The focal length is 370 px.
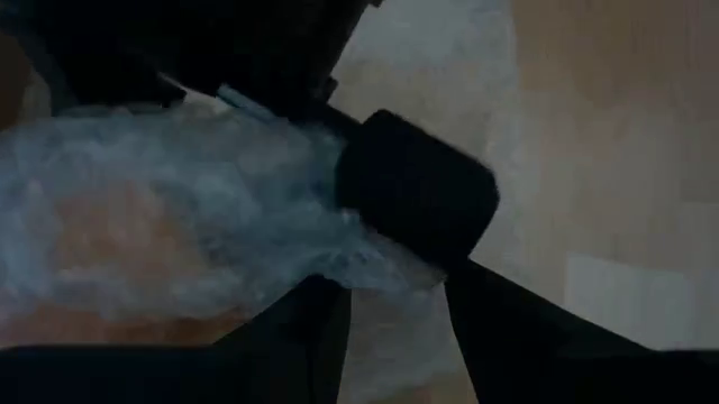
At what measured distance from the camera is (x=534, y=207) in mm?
163

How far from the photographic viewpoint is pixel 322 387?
0.07m

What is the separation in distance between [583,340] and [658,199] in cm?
13.7

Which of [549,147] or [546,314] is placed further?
[549,147]

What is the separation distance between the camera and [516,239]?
0.16 m

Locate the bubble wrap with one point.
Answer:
[387,285]

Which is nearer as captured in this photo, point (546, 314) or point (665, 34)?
point (546, 314)

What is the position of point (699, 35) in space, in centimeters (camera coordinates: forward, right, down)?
(20.1, 18.8, -9.5)

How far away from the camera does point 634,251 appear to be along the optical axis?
14.6 cm

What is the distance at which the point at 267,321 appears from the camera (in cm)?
6.4

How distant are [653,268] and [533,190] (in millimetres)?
54

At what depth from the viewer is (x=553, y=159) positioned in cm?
17.3

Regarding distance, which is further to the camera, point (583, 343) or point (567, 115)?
point (567, 115)

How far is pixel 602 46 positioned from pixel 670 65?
3.4 cm

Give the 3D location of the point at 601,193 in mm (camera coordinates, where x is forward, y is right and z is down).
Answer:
(161, 107, -5)

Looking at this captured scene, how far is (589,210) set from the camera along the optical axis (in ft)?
0.52

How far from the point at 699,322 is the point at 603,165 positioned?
0.238 feet

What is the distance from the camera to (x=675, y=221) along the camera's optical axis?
0.15m
